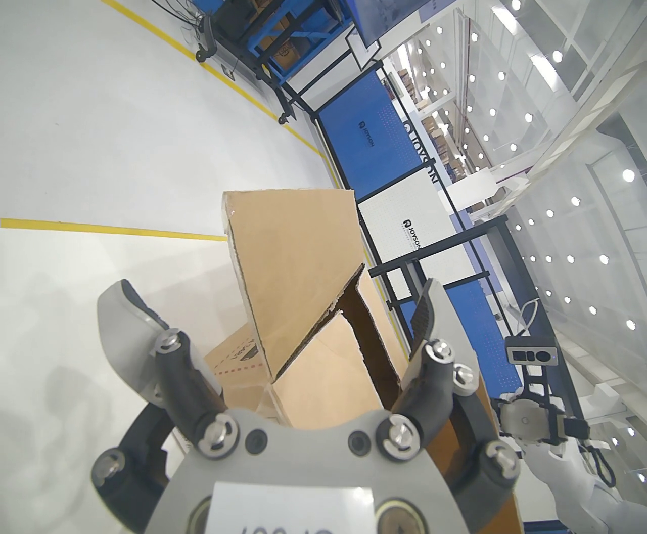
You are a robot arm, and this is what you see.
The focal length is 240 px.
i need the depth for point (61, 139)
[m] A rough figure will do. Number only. 0.79
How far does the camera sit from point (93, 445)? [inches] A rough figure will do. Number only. 7
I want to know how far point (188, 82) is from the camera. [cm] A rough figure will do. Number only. 150
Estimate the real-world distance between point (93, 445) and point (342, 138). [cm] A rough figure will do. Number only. 379
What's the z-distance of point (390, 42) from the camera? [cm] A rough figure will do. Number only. 270
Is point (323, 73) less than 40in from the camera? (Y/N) N.
